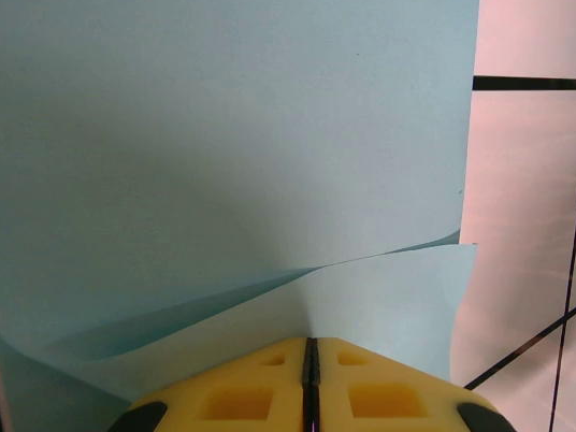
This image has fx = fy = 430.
Pixel (346, 297) and the paper at (232, 103): distance?
A. 2.4 cm
B. 5.1 cm
C. 1.1 cm
D. 0.5 cm
B
Pixel (361, 382) and pixel (490, 66): distance?
A. 9.5 cm
B. 6.4 cm
C. 14.0 cm
D. 4.4 cm
A
Pixel (72, 404) and pixel (273, 26): distance?
A. 14.8 cm
B. 7.2 cm
B
Pixel (147, 296) and pixel (140, 230): distance? In cm, please.
1.1 cm
Depth estimate for the paper at (232, 103), please.
A. 15.8 cm
B. 7.4 cm
B
Pixel (346, 297) and pixel (273, 26): which is further from the camera?
A. pixel (273, 26)
B. pixel (346, 297)
B
